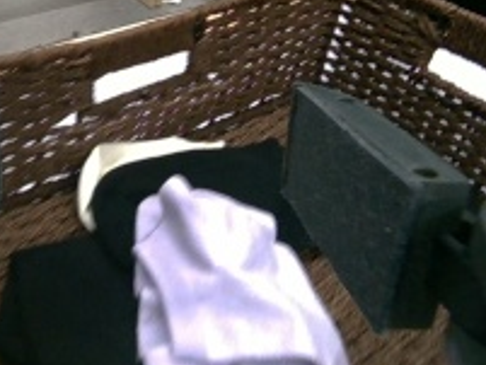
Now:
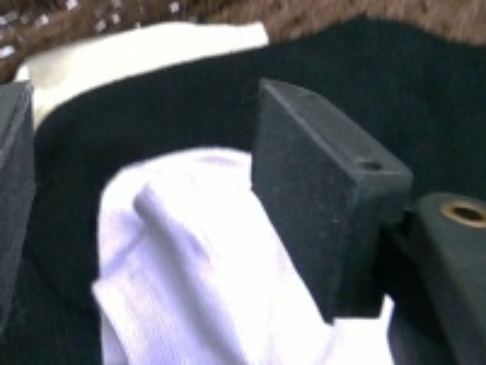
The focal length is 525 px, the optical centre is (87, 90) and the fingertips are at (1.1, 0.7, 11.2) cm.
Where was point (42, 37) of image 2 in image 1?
[108, 132]
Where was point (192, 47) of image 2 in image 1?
[185, 148]
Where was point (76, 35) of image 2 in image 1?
[123, 136]
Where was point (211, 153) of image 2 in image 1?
[196, 191]
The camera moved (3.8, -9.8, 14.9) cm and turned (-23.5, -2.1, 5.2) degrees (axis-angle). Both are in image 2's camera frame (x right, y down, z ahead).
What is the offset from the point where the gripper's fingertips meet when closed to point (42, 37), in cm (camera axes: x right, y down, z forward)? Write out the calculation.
Same point in image 1: (108, 132)
Lens distortion: small
Without the rotation = (108, 132) rotated by (23.5, 2.1, -5.2) degrees = (123, -93)
Parallax in y = -93 - 37 = -130 px
Pixels from centre = -93 - 90 = -183 px
Depth = (focal length * move down - pixels from centre * move ahead) / parallax = (525 * (-9.8) - (-183) * 14.9) / (-130) = (-5145 - (-2726.7)) / (-130) = -2418.3 / (-130) = 18.6 cm
Right of the camera = (x - centre x) * depth / focal length = (42 - 87) * 18.6 / 525 = -1.6 cm
Down from the camera = (y - centre y) * depth / focal length = (37 - 90) * 18.6 / 525 = -1.9 cm
Offset = (right, down, depth) - fingertips = (-1.6, -1.9, 18.6) - (1.1, 0.7, 11.2) = (-2.7, -2.6, 7.4) cm
Between the fingers? no
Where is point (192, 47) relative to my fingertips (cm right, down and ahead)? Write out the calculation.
Same point in image 1: (185, 148)
Lens distortion: small
Without the rotation = (185, 148) rotated by (23.5, 2.1, -5.2) degrees = (205, -83)
Parallax in y = -83 - 47 = -130 px
Pixels from centre = -83 - 90 = -173 px
Depth = (focal length * move down - pixels from centre * move ahead) / parallax = (525 * (-9.8) - (-173) * 14.9) / (-130) = (-5145 - (-2577.7)) / (-130) = -2567.3 / (-130) = 19.7 cm
Right of the camera = (x - centre x) * depth / focal length = (192 - 87) * 19.7 / 525 = 3.9 cm
Down from the camera = (y - centre y) * depth / focal length = (47 - 90) * 19.7 / 525 = -1.6 cm
Offset = (right, down, depth) - fingertips = (3.9, -1.6, 19.7) - (1.1, 0.7, 11.2) = (2.8, -2.3, 8.5) cm
Between the fingers? no
